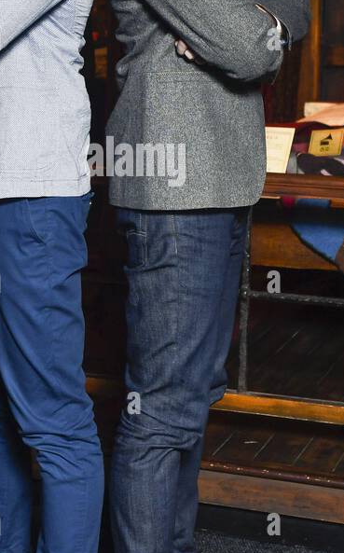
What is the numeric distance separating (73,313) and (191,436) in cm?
36

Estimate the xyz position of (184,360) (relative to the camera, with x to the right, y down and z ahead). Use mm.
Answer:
(24, 167, 2463)

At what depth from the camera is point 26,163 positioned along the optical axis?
2.31 m

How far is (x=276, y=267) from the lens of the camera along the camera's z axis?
14.7 feet

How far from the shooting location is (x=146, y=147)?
2.38 metres

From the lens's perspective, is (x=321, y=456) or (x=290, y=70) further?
(x=290, y=70)

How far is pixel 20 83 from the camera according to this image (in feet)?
7.59

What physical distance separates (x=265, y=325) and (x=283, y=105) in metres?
1.35

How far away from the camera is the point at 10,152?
2.31 m

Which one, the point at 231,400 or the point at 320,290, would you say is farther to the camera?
the point at 320,290

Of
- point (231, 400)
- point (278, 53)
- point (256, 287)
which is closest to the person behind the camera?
point (278, 53)

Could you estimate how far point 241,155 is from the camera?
8.03 ft

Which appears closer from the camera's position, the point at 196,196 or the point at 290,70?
the point at 196,196

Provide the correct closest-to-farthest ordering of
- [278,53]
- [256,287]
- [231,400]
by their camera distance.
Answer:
[278,53]
[231,400]
[256,287]

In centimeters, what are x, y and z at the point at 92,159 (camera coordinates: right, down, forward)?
(-25, -37, 387)

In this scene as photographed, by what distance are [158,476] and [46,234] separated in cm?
55

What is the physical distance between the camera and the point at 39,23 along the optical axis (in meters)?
2.33

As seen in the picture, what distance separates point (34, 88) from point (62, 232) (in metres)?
0.29

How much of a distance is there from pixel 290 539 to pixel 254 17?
1.74 m

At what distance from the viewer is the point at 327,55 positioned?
256 inches

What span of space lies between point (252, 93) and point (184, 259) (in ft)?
1.21

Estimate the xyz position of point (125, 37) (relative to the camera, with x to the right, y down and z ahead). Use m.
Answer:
(-0.10, -0.49, 2.48)

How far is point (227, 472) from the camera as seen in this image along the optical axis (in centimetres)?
352
